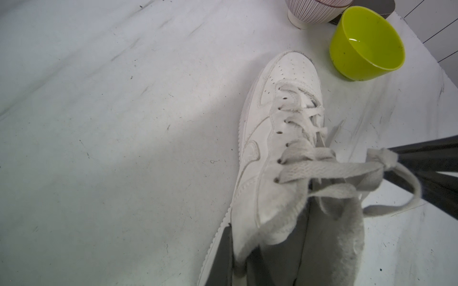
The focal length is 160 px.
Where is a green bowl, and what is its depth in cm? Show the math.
Pixel: (352, 66)
Edges: (334, 33), (403, 63)
Size in the image = sqrt((403 - 334)**2 + (63 - 33)**2) = 75 px
Physical size ~ 10.6 cm
Distance = focal length * physical size / size in the image = 160 * 10.6 / 75 = 22.6 cm
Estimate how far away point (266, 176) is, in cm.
7.9
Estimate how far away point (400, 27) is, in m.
0.36
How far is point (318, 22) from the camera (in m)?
0.26
